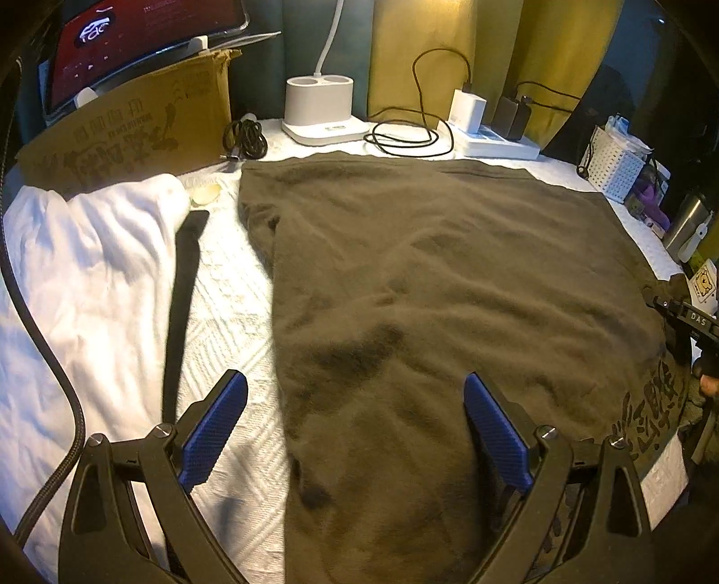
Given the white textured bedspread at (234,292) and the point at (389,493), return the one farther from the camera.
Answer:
The white textured bedspread at (234,292)
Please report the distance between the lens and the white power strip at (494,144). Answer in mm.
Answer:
315 mm
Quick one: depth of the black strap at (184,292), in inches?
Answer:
6.2 in
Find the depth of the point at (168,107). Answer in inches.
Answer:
6.8 in
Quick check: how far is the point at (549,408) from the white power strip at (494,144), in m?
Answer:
0.351 m
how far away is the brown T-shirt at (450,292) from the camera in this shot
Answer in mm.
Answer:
160 mm
